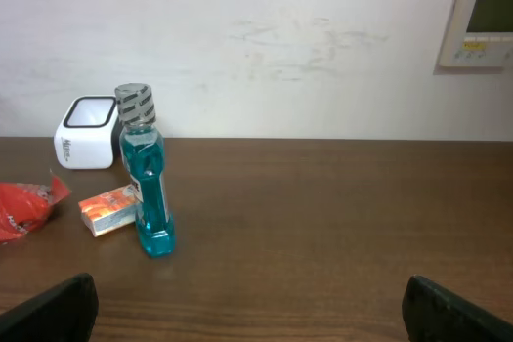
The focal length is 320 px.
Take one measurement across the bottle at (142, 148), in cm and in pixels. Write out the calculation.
Physical span ≈ 17.8 cm
Edges: (133, 83), (158, 256)
Span in pixels = sqrt((158 - 133)^2 + (256 - 83)^2) = 175 px
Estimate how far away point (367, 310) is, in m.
0.284
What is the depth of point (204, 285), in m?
0.308
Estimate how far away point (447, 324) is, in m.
0.074
